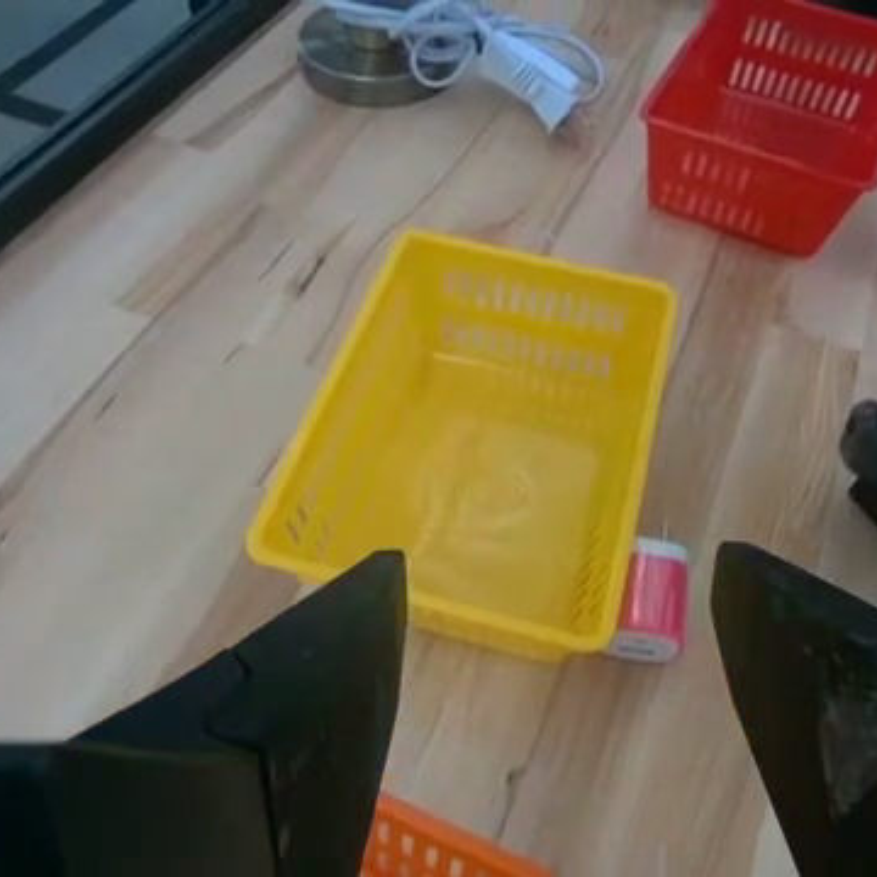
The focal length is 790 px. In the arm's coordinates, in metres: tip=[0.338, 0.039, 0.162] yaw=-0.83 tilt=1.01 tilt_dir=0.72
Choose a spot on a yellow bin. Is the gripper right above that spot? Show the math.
Yellow bin: pixel (471, 439)
Going straight down, the gripper lands at: (515, 846)
Error right in the picture: about -0.017 m
Error up in the picture: about 0.152 m
Picture right, in the arm's axes = (cos(yaw), sin(yaw)) = (cos(-0.83), sin(-0.83)) = (0.675, -0.738)
Picture up, in the arm's axes = (-sin(yaw), cos(yaw)) = (0.738, 0.675)
Move = error right * picture right + error up * picture up = -0.017 * (0.675, -0.738) + 0.152 * (0.738, 0.675) = (0.101, 0.115) m
Goal = tip + move = (0.338, 0.039) + (0.101, 0.115) = (0.439, 0.154) m
Length of the move = sqrt(0.101^2 + 0.115^2) = 0.153 m
Lined up (within 0.02 m)? 0.153 >= 0.02, so no
